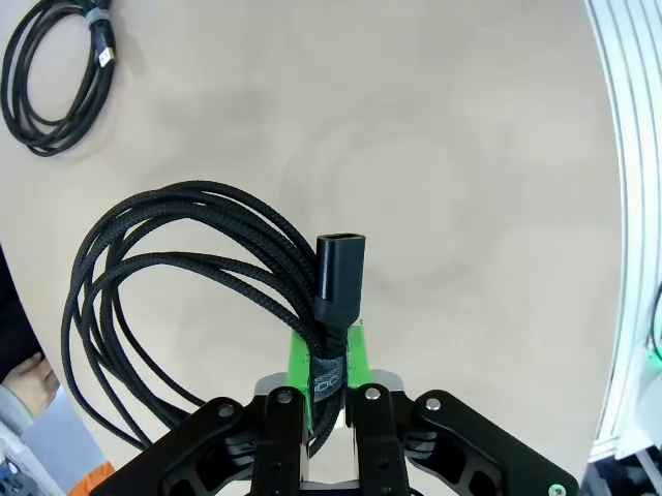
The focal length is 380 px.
1. Check which of the spot at [145, 53] and the spot at [145, 212] is farther from the camera. Reply in plain English.
The spot at [145, 53], I'd say.
2. Could you figure out which of the spot at [306, 251] and the spot at [372, 169] is farther away? Reply in plain English.
The more distant is the spot at [372, 169].
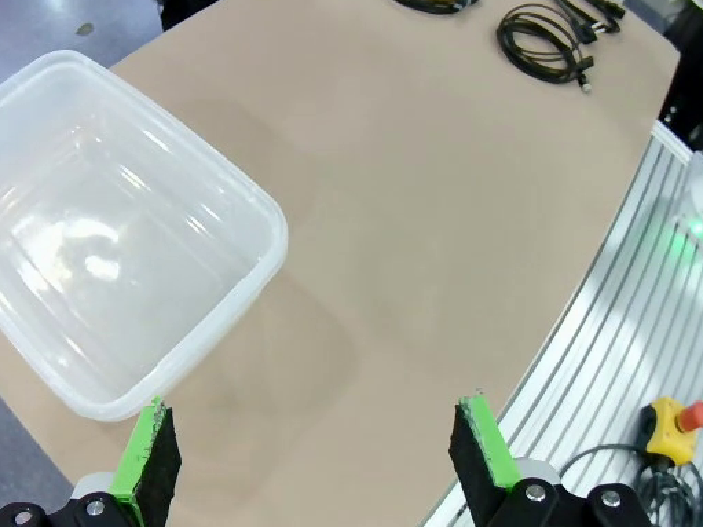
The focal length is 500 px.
3. Check which of the spot at [252, 362] and the bin @ [278, 238] is farther from the camera. Reply in plain English.
The spot at [252, 362], I'd say.
4. Could you figure out which of the spot at [402, 48] and the spot at [185, 267] is farther away? Reply in plain English.
The more distant is the spot at [402, 48].
